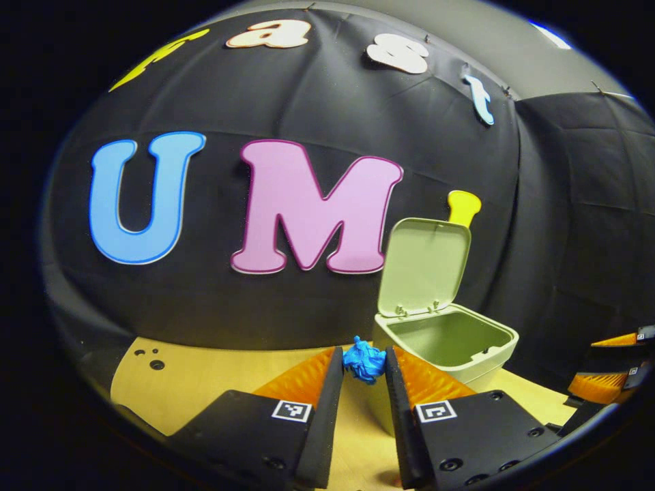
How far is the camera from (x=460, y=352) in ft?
1.12

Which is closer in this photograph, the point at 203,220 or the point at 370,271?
the point at 203,220

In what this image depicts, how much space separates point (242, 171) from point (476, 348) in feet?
1.97

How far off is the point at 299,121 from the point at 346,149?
4.89 inches

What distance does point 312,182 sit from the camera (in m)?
0.42

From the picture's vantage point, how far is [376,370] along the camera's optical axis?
0.11 metres

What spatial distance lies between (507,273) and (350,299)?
646 millimetres

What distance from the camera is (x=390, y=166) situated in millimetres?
461

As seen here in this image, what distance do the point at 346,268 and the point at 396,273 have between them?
164mm

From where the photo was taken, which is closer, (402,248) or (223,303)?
(402,248)

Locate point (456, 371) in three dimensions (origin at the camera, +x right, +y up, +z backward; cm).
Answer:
(14.3, -16.7, -17.9)

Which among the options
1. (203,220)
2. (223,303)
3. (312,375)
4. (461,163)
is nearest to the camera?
(312,375)

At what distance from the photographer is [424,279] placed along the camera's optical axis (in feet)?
1.17

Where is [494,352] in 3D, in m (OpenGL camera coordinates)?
(0.224, -0.171, -0.200)

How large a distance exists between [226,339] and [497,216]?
3.158 feet

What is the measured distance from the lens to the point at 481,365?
19.1cm

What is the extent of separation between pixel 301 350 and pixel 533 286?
0.85 meters

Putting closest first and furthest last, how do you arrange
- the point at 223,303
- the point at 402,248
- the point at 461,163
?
the point at 402,248, the point at 223,303, the point at 461,163

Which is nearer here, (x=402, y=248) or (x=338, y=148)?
(x=402, y=248)

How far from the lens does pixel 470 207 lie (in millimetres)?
544

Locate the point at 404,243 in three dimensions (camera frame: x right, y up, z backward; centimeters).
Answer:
(12.3, 0.5, -33.3)

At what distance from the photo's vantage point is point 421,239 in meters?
0.34

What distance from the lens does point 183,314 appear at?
424 millimetres
